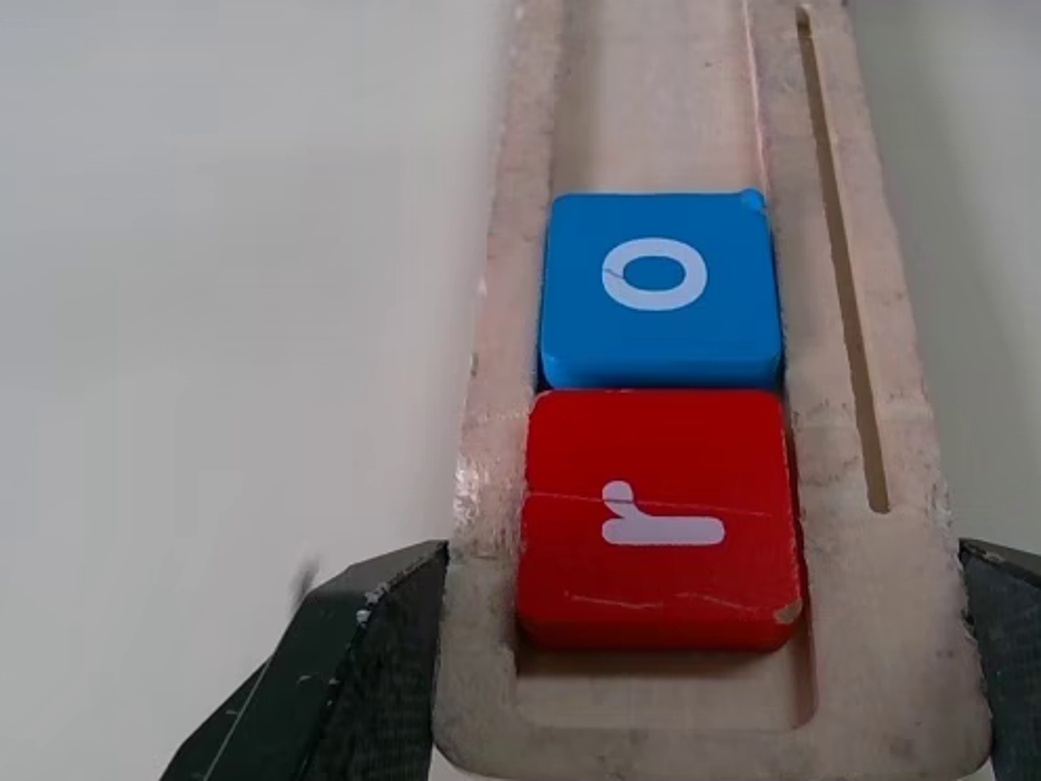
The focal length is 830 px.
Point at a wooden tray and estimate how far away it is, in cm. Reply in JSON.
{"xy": [636, 95], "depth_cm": 14.4}
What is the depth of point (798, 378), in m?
0.112
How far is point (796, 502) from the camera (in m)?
0.103
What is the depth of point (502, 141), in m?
0.135
